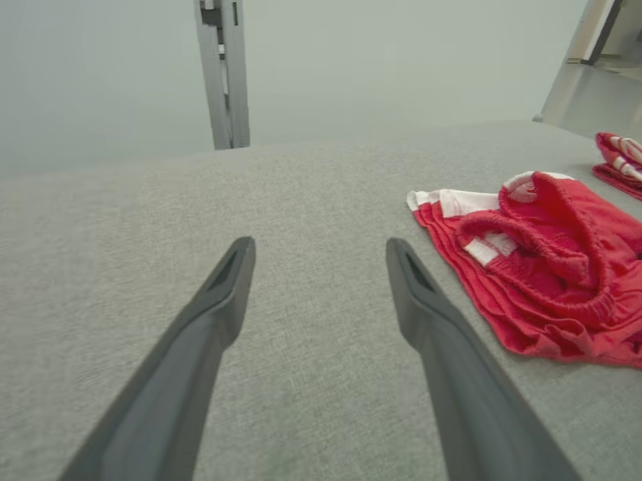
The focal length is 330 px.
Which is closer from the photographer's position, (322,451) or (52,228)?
(322,451)

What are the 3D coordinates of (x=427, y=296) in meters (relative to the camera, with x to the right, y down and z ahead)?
(0.027, 0.014, 0.084)

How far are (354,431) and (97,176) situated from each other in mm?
324

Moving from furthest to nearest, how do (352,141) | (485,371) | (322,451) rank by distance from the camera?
(352,141) > (322,451) > (485,371)

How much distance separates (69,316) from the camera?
0.183 m

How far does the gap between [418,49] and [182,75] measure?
20.33 inches

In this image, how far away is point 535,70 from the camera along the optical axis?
92.5 cm

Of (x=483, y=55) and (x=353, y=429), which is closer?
(x=353, y=429)

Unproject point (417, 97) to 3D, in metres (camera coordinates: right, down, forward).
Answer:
(0.241, -0.356, 0.808)

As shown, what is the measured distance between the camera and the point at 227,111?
0.643 m

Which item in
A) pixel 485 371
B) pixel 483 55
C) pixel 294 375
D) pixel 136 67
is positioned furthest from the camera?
pixel 483 55

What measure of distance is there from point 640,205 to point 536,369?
0.285 meters

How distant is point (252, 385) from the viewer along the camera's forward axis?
6.46 inches

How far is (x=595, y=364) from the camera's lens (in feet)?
0.628

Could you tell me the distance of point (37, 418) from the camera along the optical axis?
143 mm

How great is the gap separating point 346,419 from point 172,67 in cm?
61.2

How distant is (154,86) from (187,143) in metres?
0.117

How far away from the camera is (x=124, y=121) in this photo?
56.5cm

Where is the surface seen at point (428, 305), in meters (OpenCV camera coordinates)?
(0.026, 0.016, 0.081)

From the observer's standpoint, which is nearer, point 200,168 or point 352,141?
point 200,168

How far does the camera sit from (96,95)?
1.712 ft

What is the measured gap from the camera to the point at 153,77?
0.543m

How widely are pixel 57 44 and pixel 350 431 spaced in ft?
2.120
